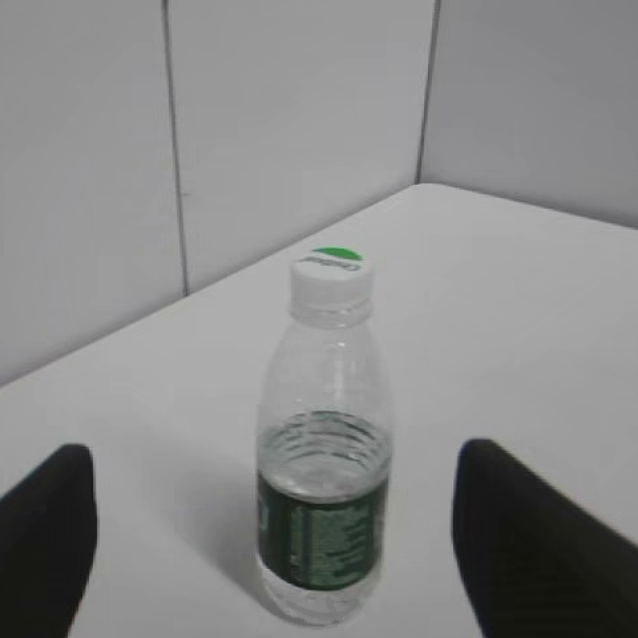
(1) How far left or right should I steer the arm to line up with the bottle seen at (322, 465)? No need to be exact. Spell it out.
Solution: Right by twenty-two millimetres
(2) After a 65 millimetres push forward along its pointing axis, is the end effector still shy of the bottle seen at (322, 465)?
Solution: Yes
